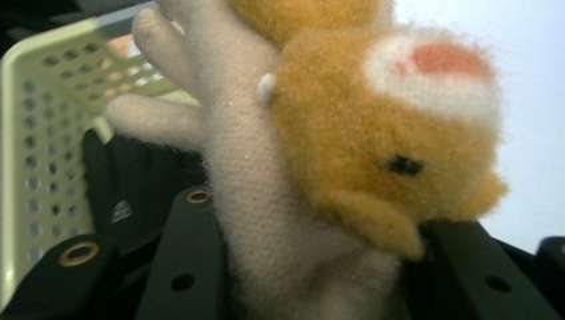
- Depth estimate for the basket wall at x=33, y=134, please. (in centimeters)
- Roughly 19.3 centimeters from the viewpoint.
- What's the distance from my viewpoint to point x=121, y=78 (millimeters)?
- It's about 243 millimeters away.
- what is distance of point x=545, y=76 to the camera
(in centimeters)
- About 26.4 centimeters.
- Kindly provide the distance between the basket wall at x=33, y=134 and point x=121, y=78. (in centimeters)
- Roughly 7.8 centimeters.
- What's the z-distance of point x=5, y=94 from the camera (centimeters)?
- Around 18.5 centimeters.
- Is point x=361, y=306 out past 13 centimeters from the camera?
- no
